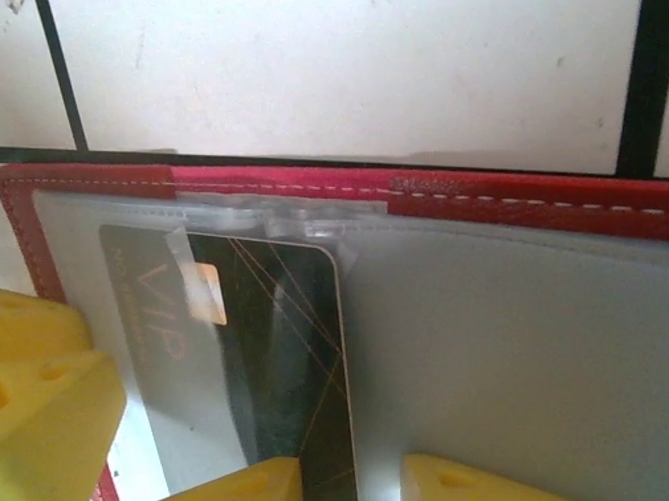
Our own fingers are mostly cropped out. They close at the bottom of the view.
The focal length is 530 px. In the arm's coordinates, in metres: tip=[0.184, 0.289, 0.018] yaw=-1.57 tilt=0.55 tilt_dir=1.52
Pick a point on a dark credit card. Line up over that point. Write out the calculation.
Dark credit card: pixel (256, 350)
Where the gripper would land: (357, 476)
Offset right in the image ≈ -0.020 m
Offset up in the image ≈ 0.021 m
Image right, in the arm's axes = (cos(yaw), sin(yaw)) = (cos(-1.57), sin(-1.57)) = (0.001, -1.000)
Image up, in the arm's axes = (-sin(yaw), cos(yaw)) = (1.000, 0.001)
Move = offset right × image right + offset up × image up = -0.020 × (0.001, -1.000) + 0.021 × (1.000, 0.001) = (0.021, 0.020) m
Target = tip + move = (0.184, 0.289) + (0.021, 0.020) = (0.205, 0.309) m
Distance to move = √(0.021² + 0.020²) = 0.029 m
Already lined up (within 0.02 m)? 0.029 ≥ 0.02, so no
